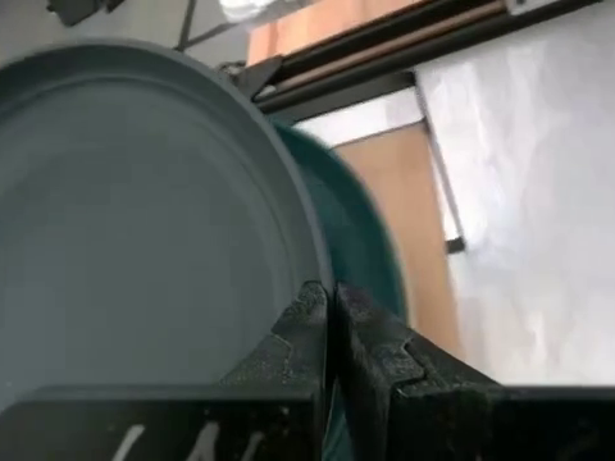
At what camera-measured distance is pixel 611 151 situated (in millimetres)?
274

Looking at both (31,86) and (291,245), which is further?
(31,86)

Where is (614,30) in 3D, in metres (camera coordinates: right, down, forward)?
(0.222, -0.145, 0.306)

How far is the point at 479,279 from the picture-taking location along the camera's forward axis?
0.912 ft

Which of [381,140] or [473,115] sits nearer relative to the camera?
[381,140]

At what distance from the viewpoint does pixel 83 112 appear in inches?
5.85

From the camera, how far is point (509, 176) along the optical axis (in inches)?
11.69

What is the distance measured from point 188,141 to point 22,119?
0.073m

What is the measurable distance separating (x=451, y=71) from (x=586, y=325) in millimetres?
224

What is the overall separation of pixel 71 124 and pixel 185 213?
60 mm

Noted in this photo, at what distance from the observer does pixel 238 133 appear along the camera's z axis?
0.422 feet

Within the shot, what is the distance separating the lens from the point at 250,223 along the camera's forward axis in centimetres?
12.8

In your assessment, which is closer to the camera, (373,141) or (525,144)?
(373,141)

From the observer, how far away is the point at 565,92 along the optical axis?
0.303 metres

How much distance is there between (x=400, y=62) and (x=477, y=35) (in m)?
0.065

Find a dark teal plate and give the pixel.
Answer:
(367, 243)

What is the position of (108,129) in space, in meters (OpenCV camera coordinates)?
(-0.072, -0.036, 0.146)

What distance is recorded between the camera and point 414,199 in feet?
0.525
